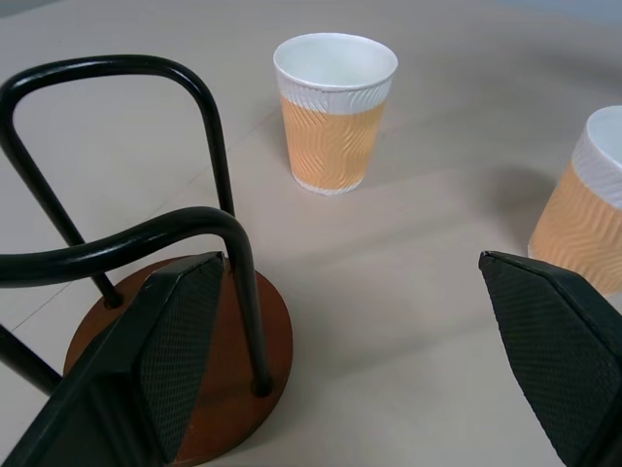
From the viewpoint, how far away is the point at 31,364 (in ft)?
0.353

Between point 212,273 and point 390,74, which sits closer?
point 212,273

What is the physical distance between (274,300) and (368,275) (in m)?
0.058

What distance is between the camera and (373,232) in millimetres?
249

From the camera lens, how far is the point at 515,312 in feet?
0.286

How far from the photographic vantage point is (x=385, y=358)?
19.0 cm

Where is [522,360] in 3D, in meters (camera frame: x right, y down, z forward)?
(0.047, 0.028, 0.084)

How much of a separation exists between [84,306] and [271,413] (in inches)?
4.59

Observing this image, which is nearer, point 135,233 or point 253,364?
point 135,233

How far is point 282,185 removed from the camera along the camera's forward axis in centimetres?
27.5

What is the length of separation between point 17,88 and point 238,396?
141 mm

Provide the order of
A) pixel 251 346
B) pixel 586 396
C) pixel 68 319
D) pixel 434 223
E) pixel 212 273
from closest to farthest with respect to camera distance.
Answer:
1. pixel 586 396
2. pixel 212 273
3. pixel 251 346
4. pixel 68 319
5. pixel 434 223

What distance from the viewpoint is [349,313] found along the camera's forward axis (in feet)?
0.678

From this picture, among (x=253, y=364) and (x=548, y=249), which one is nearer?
(x=253, y=364)

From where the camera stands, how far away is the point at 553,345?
0.073 m

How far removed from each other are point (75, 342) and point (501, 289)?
0.192 meters

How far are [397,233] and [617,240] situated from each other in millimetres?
113

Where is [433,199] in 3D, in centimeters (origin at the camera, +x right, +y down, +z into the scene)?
(8.6, -2.5, 26.8)

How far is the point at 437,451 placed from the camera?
0.160 metres

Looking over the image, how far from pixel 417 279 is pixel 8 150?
197mm

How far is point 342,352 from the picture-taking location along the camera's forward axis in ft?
0.628

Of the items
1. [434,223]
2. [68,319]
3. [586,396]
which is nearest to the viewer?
[586,396]

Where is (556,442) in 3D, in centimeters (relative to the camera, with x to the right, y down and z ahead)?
(4.7, 3.9, 7.2)
